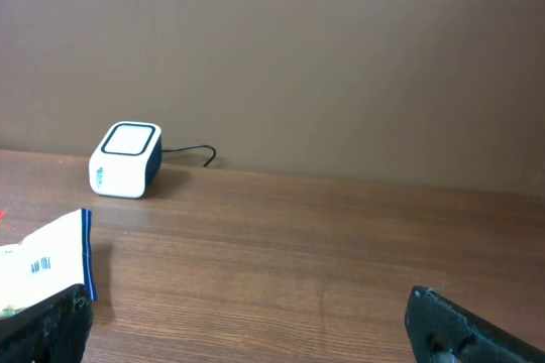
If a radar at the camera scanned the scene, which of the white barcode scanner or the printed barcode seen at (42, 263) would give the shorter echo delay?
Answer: the printed barcode
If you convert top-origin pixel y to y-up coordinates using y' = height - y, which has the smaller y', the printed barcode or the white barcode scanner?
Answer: the printed barcode
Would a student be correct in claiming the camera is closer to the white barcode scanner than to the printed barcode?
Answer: no
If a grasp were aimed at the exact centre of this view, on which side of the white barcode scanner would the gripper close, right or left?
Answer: right
